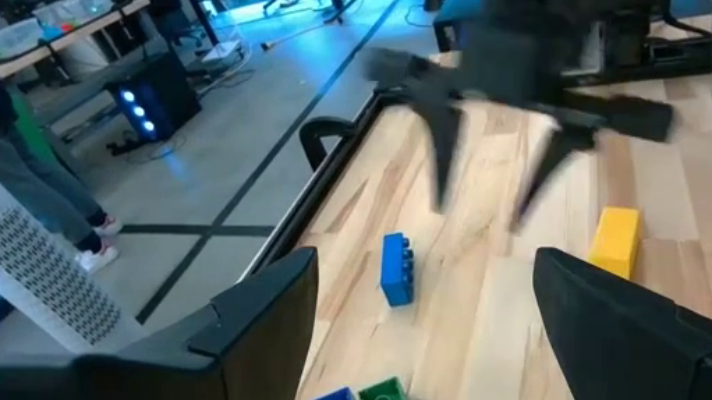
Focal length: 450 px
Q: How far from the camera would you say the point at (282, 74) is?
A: 13.6 ft.
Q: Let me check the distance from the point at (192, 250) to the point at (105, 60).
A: 7.4 ft.
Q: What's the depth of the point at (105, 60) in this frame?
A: 12.1 ft.
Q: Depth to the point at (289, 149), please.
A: 9.5 ft.
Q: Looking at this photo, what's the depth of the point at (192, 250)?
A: 7.6 ft.
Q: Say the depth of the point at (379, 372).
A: 1.2 ft.
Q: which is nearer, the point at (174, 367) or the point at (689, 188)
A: The point at (174, 367).
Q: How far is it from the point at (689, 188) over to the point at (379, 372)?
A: 1.1 ft.
